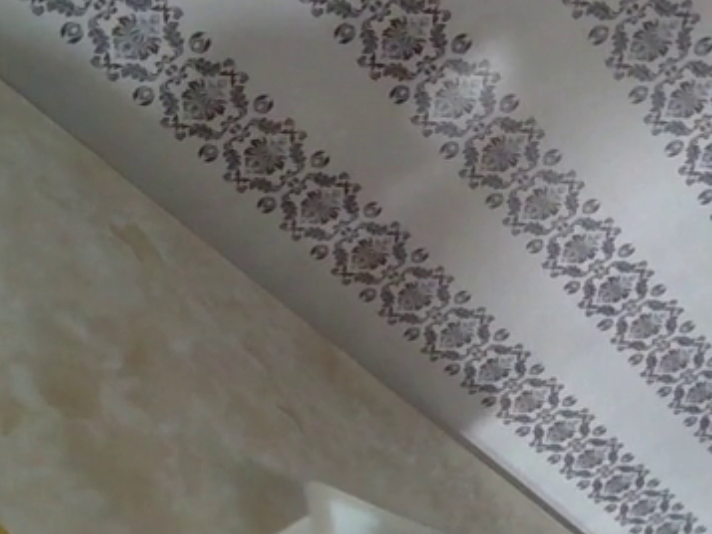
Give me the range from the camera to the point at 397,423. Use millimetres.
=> roughly 664 millimetres
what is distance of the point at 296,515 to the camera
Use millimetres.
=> roughly 479 millimetres
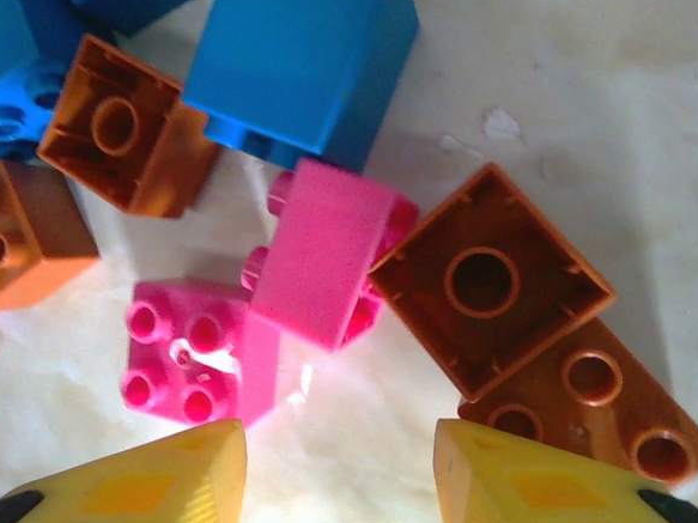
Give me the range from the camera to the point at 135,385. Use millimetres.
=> roughly 110 millimetres
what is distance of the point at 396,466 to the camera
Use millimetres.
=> roughly 114 millimetres
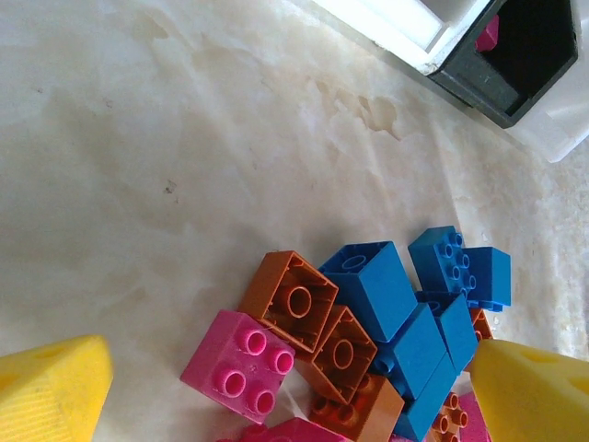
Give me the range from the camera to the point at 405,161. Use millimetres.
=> roughly 253 millimetres
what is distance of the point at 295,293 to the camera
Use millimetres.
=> roughly 158 millimetres
